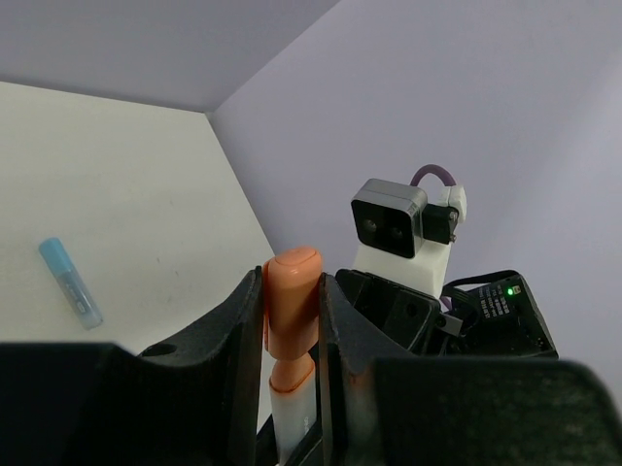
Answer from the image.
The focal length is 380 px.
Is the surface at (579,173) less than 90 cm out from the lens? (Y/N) Y
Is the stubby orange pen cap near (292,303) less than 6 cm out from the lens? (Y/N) N
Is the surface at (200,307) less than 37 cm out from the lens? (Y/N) N
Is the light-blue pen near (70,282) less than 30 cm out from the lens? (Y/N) N
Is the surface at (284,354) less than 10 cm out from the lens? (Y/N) N
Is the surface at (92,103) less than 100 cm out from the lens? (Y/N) Y
